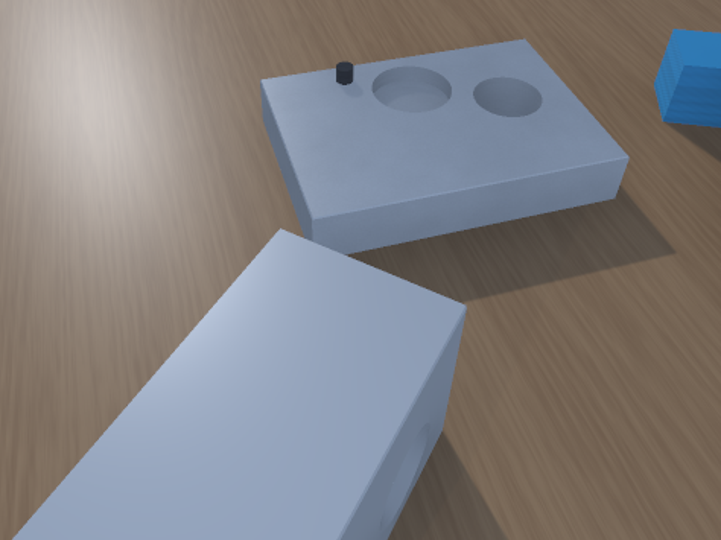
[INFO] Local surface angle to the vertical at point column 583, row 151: 90°
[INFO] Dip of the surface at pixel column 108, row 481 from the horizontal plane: 0°
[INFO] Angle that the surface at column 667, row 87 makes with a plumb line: 1°
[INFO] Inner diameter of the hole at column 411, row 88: 1.3 inches
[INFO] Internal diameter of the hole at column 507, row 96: 1.1 inches
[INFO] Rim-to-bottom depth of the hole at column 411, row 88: 0.3 inches
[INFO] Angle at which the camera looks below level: 49°
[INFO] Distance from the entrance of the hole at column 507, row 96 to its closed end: 0.7 inches
